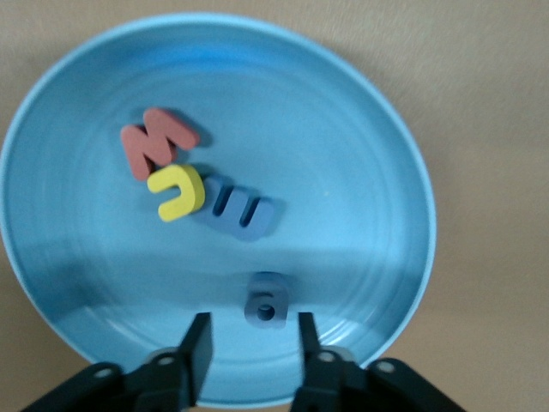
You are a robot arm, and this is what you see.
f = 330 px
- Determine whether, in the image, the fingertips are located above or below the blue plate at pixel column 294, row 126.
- below
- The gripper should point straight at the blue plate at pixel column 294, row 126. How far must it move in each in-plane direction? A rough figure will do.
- right 19 millimetres, up 97 millimetres
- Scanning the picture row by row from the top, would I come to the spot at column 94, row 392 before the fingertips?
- no
